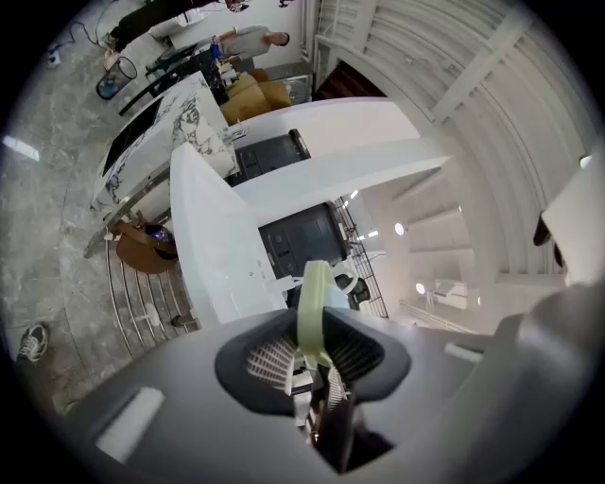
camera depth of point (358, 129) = 1.38 m
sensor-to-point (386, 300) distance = 5.54 m
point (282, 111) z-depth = 1.10 m
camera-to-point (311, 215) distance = 1.03 m
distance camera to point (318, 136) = 1.31 m
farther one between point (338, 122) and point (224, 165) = point (338, 122)
